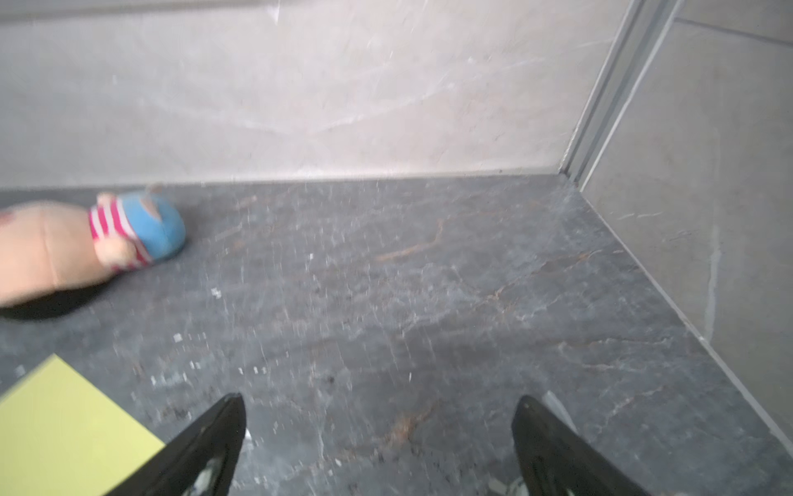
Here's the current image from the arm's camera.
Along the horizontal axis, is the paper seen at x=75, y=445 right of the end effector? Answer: No.
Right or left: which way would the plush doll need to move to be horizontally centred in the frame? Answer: Right.
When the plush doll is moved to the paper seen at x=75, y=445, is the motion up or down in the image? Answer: Down.
